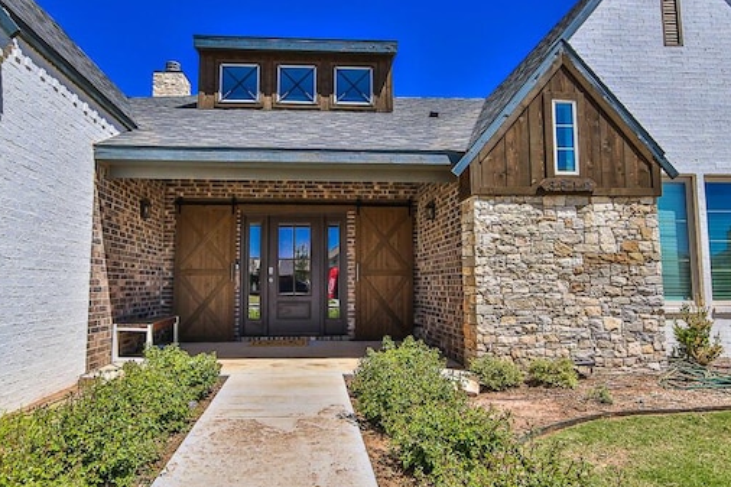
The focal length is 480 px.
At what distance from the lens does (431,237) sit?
29.0 ft

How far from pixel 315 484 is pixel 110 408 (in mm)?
1742

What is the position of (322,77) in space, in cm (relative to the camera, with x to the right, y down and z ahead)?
(-92, -356, 1020)

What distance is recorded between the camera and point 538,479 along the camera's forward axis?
8.42 ft

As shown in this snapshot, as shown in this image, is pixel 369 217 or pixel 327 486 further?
pixel 369 217

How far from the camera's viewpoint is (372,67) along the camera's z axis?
1044 centimetres

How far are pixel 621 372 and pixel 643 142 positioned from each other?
3244 millimetres

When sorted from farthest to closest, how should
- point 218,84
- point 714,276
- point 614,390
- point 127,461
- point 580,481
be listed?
point 218,84
point 714,276
point 614,390
point 127,461
point 580,481

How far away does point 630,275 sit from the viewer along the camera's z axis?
22.7ft

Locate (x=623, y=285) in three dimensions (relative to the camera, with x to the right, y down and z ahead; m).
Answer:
(3.59, 0.58, 6.89)

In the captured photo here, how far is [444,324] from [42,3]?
8.11m

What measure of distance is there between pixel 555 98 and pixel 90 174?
6.54m

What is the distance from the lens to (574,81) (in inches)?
273

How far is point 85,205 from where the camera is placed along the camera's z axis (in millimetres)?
6228

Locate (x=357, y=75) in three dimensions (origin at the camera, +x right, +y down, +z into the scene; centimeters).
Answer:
(-18, -366, 1041)

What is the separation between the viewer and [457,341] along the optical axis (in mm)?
7417

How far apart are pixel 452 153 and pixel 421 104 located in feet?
14.3

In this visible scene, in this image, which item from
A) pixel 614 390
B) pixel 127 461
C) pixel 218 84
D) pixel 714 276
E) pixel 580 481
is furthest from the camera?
pixel 218 84

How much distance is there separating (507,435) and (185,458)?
2.43m

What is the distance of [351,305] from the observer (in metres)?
9.66

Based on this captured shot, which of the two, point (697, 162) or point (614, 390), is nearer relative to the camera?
point (614, 390)

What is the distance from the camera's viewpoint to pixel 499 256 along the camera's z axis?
21.9 ft

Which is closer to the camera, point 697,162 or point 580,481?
point 580,481
